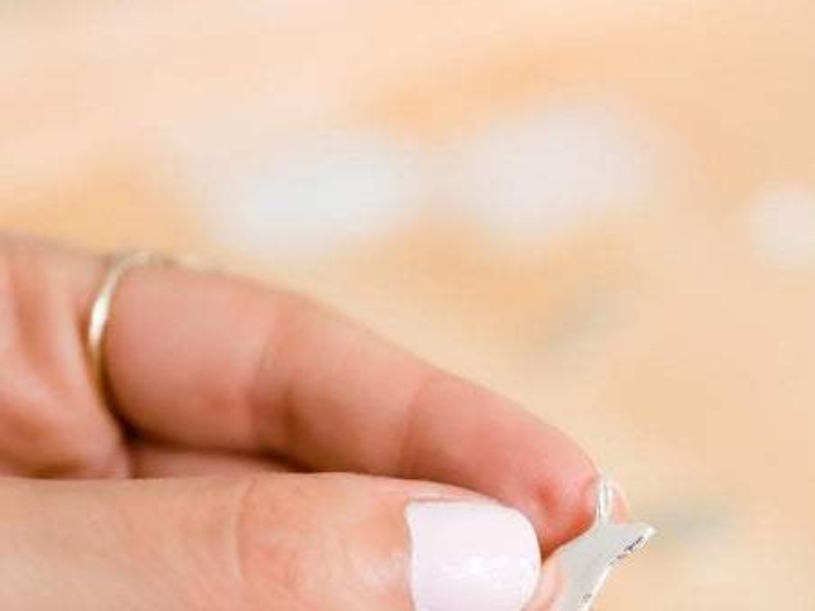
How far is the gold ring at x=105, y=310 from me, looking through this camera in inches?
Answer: 11.9
